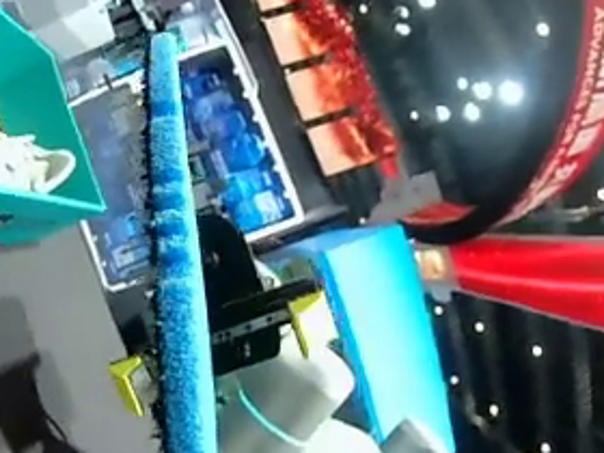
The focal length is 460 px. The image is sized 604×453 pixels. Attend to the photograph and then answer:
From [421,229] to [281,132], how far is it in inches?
97.53

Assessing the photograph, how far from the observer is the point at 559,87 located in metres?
4.41

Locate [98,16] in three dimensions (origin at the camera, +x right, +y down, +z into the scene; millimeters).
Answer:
(-2147, -2500, 4440)

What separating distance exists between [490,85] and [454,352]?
416.7 cm

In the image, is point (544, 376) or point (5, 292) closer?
point (5, 292)

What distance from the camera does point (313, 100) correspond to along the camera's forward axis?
6.77m

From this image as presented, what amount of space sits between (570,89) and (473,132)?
1.77 metres

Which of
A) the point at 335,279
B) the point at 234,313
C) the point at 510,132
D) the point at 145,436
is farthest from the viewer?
the point at 510,132

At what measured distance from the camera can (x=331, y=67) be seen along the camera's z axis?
22.176 feet

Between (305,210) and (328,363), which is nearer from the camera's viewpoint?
(328,363)

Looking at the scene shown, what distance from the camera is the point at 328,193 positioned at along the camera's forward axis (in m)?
7.00

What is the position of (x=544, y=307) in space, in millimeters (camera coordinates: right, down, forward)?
(2868, 795, 4745)

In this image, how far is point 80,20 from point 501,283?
5.83 meters

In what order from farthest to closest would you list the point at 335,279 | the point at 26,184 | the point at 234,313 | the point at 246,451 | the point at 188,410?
the point at 335,279
the point at 26,184
the point at 246,451
the point at 234,313
the point at 188,410

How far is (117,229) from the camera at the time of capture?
4870mm

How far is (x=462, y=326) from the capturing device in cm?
698.9

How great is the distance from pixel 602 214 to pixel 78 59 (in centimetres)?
613.4

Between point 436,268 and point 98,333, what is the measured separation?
20.474ft

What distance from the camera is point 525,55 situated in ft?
15.39

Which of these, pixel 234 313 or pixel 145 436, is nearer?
pixel 234 313

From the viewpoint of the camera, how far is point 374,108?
6957 mm

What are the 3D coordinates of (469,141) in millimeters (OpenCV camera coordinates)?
(2340, -1242, 6019)

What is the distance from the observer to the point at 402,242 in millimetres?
2405
